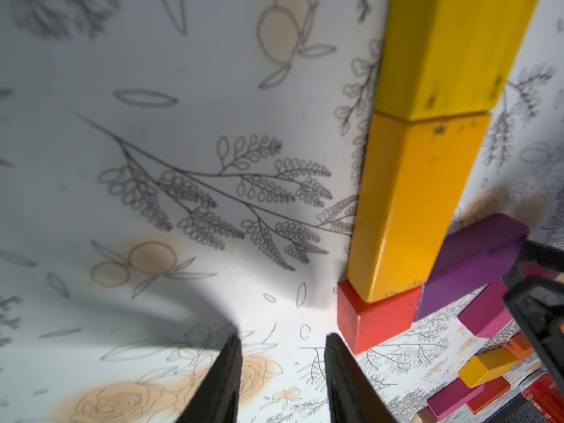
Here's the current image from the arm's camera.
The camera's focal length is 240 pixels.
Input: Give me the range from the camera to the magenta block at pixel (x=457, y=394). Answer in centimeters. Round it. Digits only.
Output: 25
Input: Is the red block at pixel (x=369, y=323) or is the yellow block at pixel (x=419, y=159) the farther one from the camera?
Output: red block
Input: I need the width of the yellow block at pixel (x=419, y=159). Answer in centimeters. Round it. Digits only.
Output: 3
